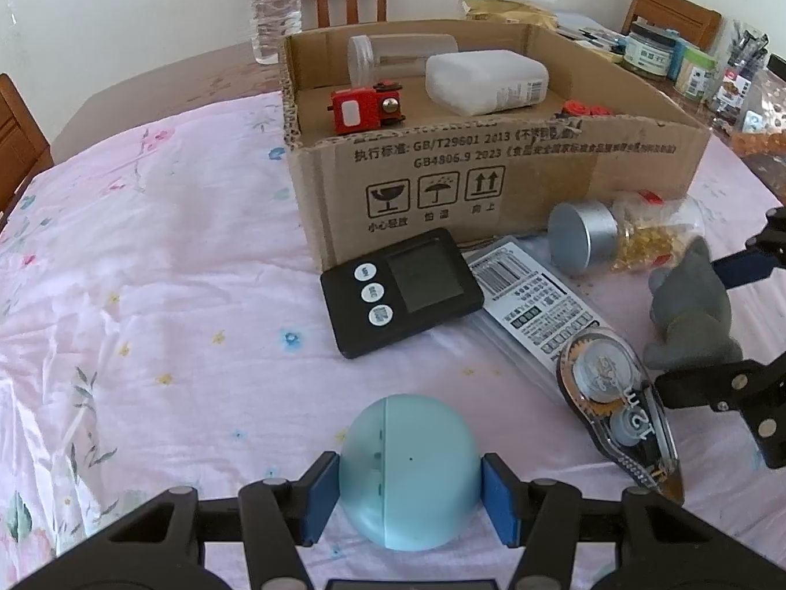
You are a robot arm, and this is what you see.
(1) Tallying items from right to left across the image, does the white bottle located at (484, 80) get tallied before the red toy located at (366, 106)?
Solution: yes
(2) Turning the picture 90 degrees clockwise into portrait, which half would hold the flat labelled pack located at (532, 307), the top or bottom?
Solution: bottom
(3) If the red toy located at (366, 106) were packed so it is in the same image column as the white bottle located at (484, 80), would that mean pushing it left?
Solution: no
